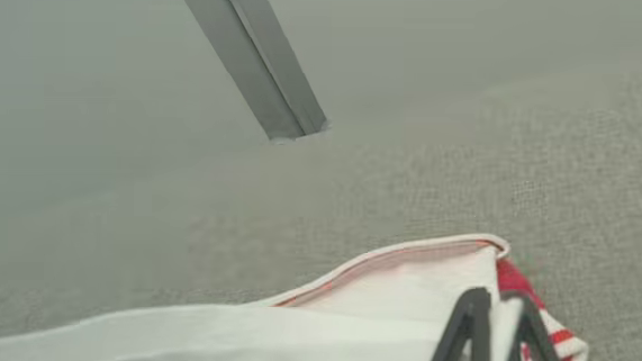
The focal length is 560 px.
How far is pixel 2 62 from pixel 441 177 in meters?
0.620

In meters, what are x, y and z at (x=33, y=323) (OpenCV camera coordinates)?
(-0.129, 0.067, 0.288)

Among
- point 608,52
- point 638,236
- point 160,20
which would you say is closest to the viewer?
point 638,236

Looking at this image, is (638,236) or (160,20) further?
(160,20)

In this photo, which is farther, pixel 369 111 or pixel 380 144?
pixel 369 111

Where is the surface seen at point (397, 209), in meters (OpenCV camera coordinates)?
(0.033, 0.012, 0.244)

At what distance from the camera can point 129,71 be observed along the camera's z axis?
697mm

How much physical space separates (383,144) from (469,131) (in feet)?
0.159

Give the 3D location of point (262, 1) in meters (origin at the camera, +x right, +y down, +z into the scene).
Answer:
(-0.053, -0.178, 0.622)

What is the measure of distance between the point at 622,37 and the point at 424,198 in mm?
440

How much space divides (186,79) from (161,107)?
0.165ft

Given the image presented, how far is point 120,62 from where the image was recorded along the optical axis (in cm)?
69.3

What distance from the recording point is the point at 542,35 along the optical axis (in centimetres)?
57.0

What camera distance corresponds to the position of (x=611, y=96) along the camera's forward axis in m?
0.257

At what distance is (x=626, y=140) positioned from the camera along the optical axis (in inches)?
8.66

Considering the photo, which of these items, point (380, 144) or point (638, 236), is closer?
point (638, 236)

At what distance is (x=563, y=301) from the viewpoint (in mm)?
164

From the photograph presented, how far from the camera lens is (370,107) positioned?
2.171 feet

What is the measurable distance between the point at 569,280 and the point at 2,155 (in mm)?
777

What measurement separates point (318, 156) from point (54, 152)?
552 mm

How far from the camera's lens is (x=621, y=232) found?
177mm

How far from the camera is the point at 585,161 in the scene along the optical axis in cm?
21.9

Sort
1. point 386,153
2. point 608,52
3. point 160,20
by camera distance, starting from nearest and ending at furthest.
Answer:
point 386,153 → point 608,52 → point 160,20
